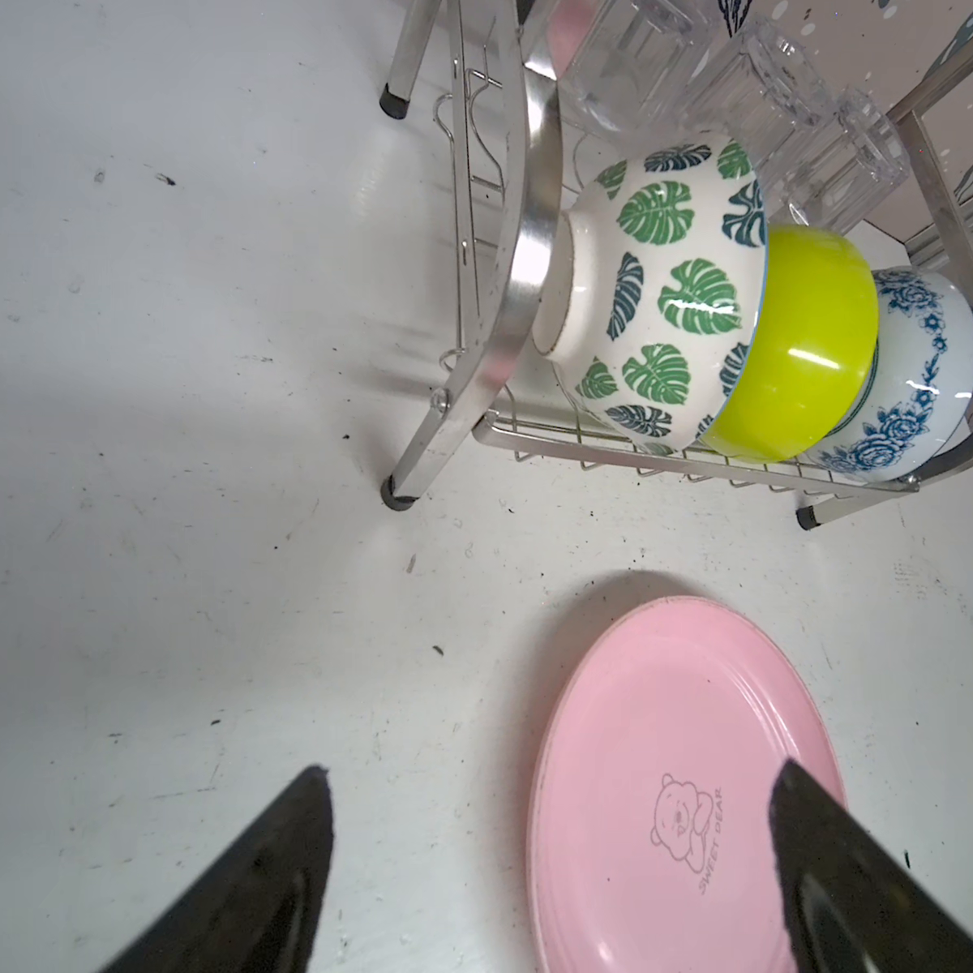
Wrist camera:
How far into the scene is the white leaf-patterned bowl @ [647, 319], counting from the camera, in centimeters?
19.2 centimeters
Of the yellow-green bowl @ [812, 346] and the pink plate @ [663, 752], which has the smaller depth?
the yellow-green bowl
